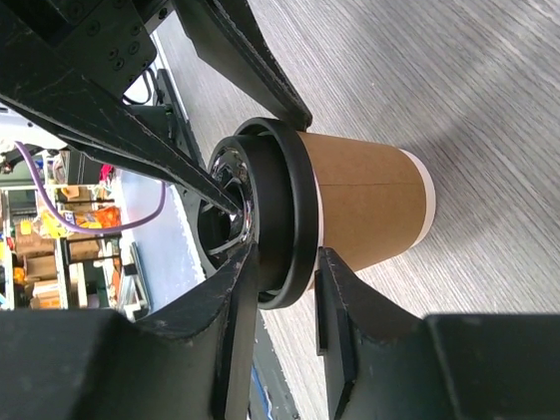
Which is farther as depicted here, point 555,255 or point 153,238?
point 153,238

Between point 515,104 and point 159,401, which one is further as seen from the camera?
point 515,104

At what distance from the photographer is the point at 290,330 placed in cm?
35.1

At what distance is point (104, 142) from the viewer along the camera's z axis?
136 mm

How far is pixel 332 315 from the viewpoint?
0.304 feet

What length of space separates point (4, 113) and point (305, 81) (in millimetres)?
325

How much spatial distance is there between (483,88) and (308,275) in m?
0.122

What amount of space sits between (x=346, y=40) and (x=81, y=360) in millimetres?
262

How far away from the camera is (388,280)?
0.243 meters

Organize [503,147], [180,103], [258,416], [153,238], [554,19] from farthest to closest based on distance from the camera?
[153,238]
[180,103]
[258,416]
[503,147]
[554,19]

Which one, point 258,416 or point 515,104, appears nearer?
point 515,104

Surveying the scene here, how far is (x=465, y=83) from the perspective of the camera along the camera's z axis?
187 mm

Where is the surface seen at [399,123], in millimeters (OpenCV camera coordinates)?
(70, -51, 225)

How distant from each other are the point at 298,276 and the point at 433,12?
0.155m

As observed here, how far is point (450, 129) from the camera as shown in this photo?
0.644 ft

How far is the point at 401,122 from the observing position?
0.223 m

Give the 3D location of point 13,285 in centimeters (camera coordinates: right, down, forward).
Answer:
(-222.2, 63.3, 332.6)

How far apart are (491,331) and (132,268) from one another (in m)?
0.932

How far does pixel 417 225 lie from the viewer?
0.657 feet

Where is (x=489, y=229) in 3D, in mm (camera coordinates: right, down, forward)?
(101, 10, 183)

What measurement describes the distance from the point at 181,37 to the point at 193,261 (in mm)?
306

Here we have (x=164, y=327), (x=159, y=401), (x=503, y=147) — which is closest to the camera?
(x=159, y=401)

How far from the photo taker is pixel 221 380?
0.238ft
